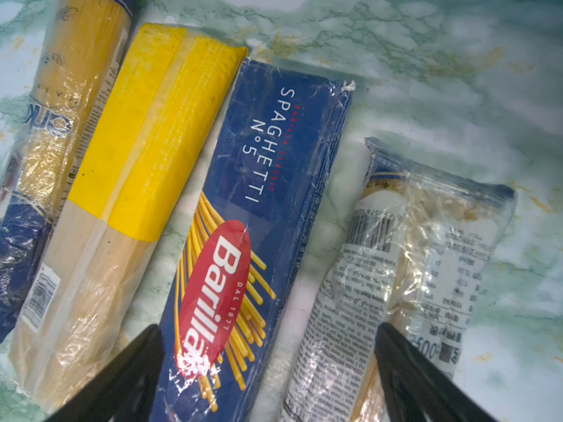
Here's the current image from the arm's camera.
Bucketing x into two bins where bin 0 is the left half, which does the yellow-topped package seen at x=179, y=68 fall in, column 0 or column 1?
column 0
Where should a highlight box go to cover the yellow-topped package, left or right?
left
